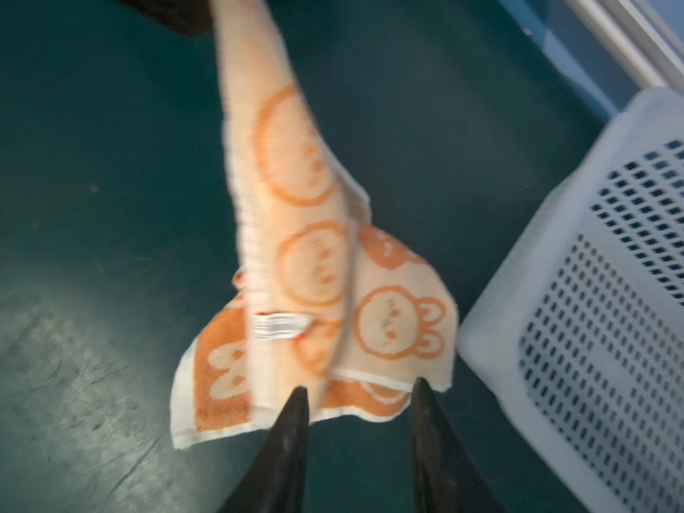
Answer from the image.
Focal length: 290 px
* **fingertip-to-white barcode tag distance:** 7 cm
